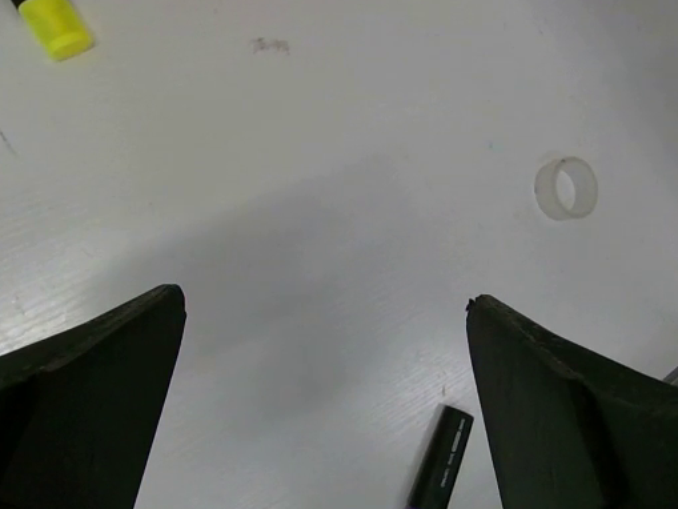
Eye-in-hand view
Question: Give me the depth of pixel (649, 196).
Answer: 0.476m

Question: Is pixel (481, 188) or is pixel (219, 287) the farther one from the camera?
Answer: Pixel (481, 188)

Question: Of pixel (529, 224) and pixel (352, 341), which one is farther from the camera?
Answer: Pixel (529, 224)

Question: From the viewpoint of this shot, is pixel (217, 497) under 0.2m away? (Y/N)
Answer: N

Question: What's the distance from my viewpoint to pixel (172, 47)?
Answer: 0.333m

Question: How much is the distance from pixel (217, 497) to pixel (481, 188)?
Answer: 0.288m

